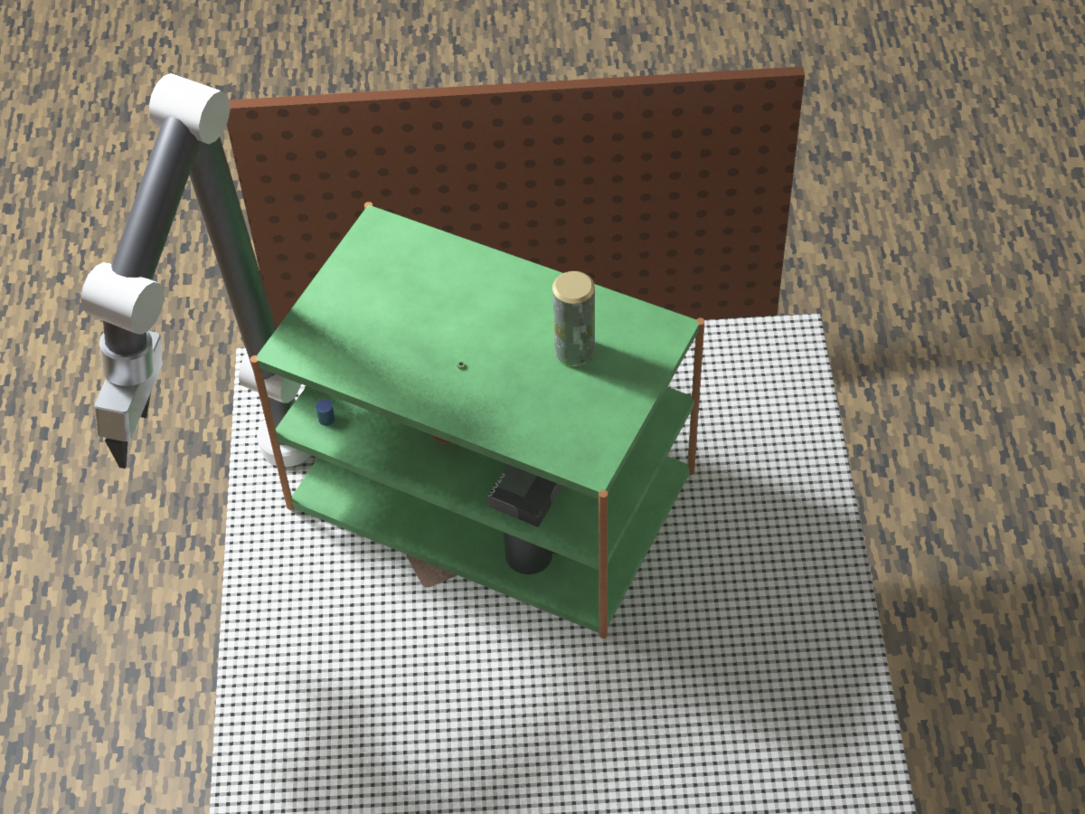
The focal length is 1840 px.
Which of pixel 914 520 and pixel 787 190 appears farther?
pixel 914 520

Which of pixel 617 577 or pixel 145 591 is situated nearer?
pixel 617 577

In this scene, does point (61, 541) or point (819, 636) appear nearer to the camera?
point (819, 636)

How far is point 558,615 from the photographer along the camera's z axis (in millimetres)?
2567

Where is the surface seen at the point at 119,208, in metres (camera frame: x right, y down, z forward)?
(-0.918, -0.431, 3.995)

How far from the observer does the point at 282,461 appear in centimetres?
259.9

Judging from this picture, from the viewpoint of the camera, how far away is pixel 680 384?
281.2cm

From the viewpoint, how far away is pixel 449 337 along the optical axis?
2.431 metres

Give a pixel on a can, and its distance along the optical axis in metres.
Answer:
[574,317], 2.313 metres

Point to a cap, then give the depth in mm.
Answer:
(325, 412), 2531 mm

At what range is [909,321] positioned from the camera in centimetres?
374.3

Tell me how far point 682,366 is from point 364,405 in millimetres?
639

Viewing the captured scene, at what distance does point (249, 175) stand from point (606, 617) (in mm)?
1057

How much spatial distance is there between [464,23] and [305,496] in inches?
76.72

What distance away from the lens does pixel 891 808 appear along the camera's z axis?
2.384 metres

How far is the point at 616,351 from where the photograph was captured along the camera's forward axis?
240.9cm

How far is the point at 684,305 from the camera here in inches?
134.19

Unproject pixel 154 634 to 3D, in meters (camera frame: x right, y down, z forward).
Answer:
(-0.707, 0.414, 3.347)

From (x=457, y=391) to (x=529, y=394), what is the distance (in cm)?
9.3
